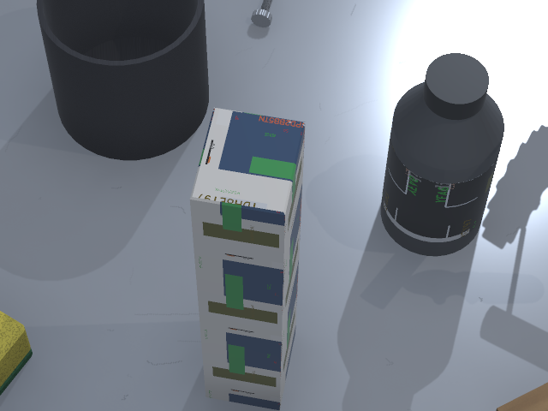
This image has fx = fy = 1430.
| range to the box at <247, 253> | 0.587 m |
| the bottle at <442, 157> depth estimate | 0.690 m |
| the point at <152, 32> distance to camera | 0.830 m |
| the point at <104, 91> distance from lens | 0.741 m |
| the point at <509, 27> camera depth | 0.847 m |
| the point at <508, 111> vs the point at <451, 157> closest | The point at <451, 157> |
